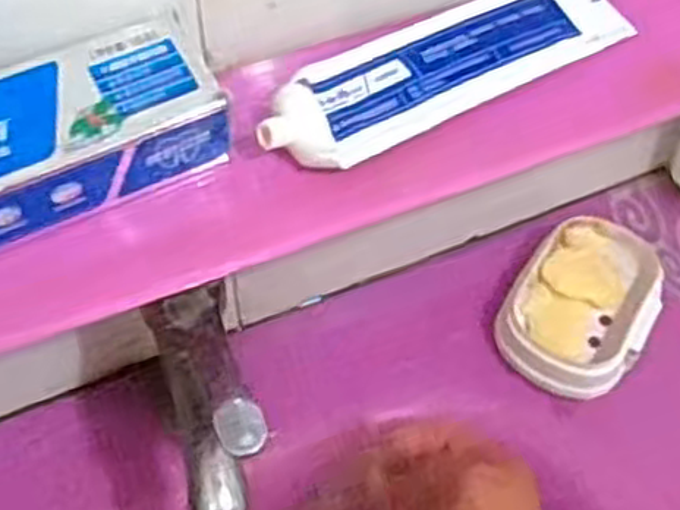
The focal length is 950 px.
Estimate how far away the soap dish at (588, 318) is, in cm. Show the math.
Endpoints: (623, 226), (541, 389)
Actual span ≈ 12.5 cm
Span in pixels = sqrt((623 - 541)^2 + (389 - 226)^2) = 182 px
Distance from the camera = focal length * actual span / span in pixels = 950 * 12.5 / 182 = 65.2 cm
